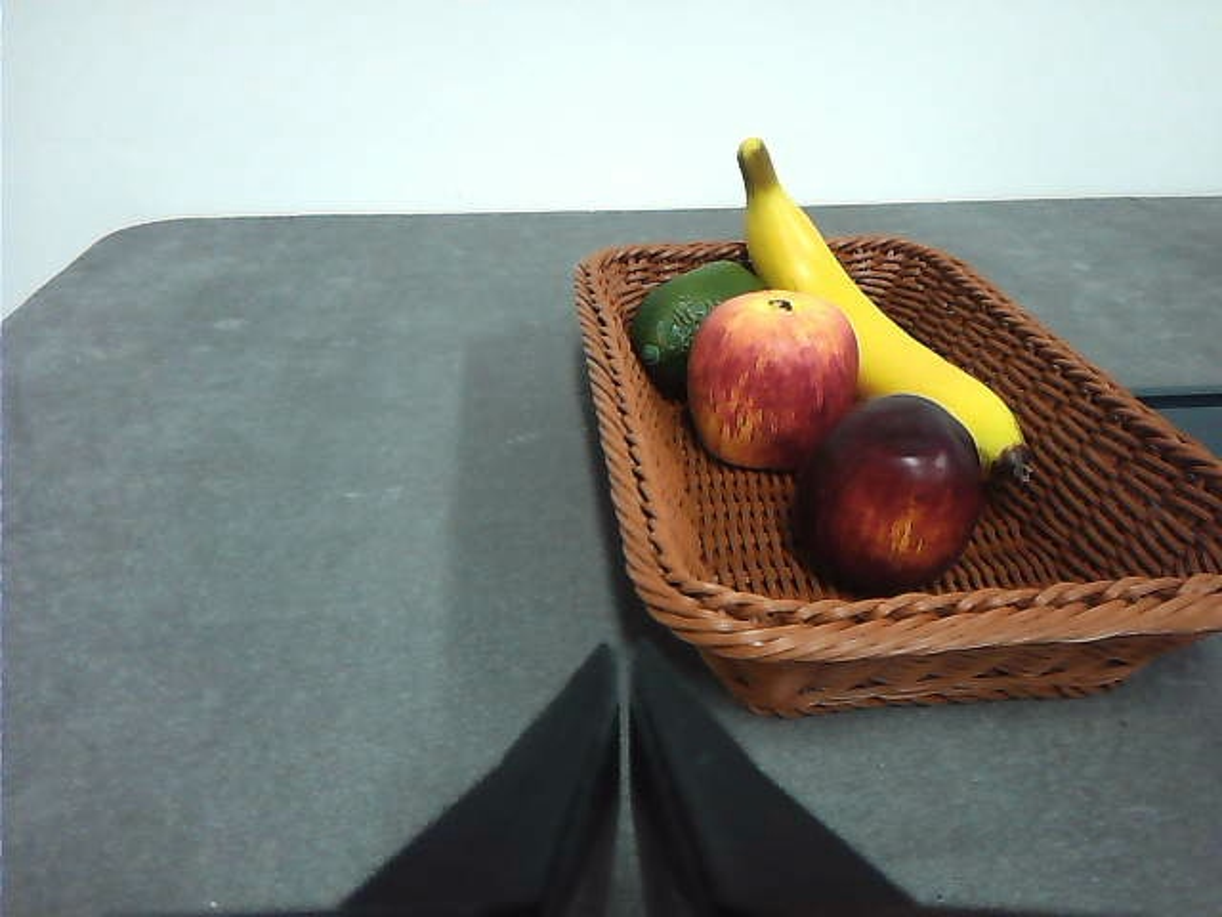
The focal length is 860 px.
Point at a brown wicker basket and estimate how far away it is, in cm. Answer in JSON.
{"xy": [669, 554], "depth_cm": 23.3}
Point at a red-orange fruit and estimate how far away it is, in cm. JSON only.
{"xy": [772, 375], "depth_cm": 33.1}
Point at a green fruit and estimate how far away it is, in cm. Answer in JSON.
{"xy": [682, 316], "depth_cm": 39.6}
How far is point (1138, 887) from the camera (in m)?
0.224
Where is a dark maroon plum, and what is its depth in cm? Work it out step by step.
Location: (888, 490)
Edges: (848, 583), (937, 405)
Span in pixels = sqrt((937 - 848)**2 + (583 - 405)**2) = 199 px
Real span ~ 6.6 cm
Depth = focal length * real span / span in pixels = 860 * 6.6 / 199 = 28.5 cm
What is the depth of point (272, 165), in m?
0.674
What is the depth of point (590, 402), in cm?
44.3
